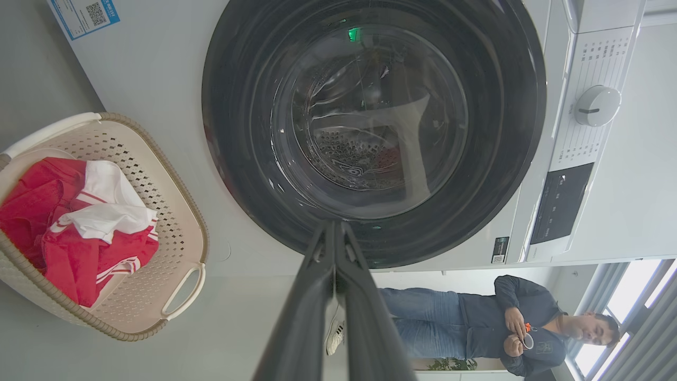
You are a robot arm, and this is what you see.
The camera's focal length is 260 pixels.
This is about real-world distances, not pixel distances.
distance the spot at (53,237) and the spot at (295,235)
Answer in a sentence. Answer: The spot at (53,237) and the spot at (295,235) are 282 millimetres apart.
what depth is the spot at (53,237) at
Answer in a sentence. Answer: Looking through the camera, the spot at (53,237) is about 266 millimetres away.
Tell me the distance from the viewpoint to the spot at (295,235). Answer in a sentence. Answer: The distance from the camera to the spot at (295,235) is 396 millimetres.
